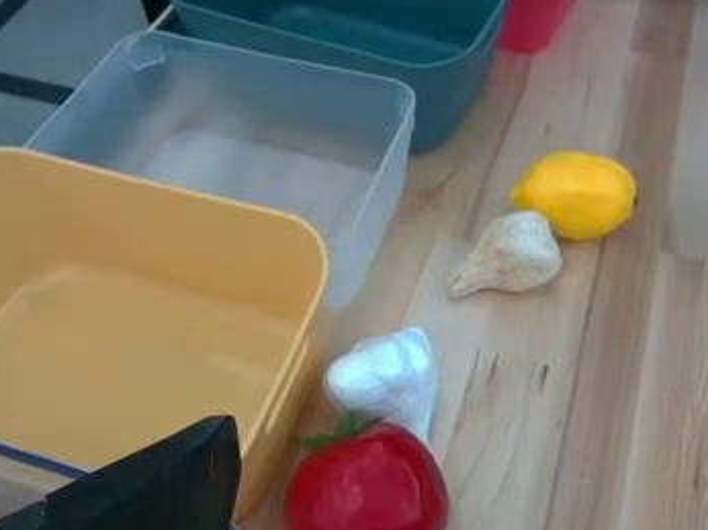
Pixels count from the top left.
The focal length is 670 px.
Q: If the arm on the image's right takes whichever of the two is further right, which does it take, the red tomato at (367, 488) or the lemon at (576, 187)?
A: the lemon
Q: Dragging both straight at the camera, does the red tomato at (367, 488) reach it before the lemon at (576, 187)?
A: yes
Q: Going straight to the red tomato at (367, 488) from the lemon at (576, 187), does the wrist move toward the image's left or right side?
A: left
Q: Plotting raw top-origin pixel (x, y) centers on a standard y-up chart, which point sits nearer the chart's bottom, the red tomato at (367, 488) or the lemon at (576, 187)?
A: the lemon
Q: Imagine walking toward the camera from a point far beyond both objects along its line of sight. Which would you reach first, the lemon at (576, 187) or the red tomato at (367, 488)?
A: the lemon
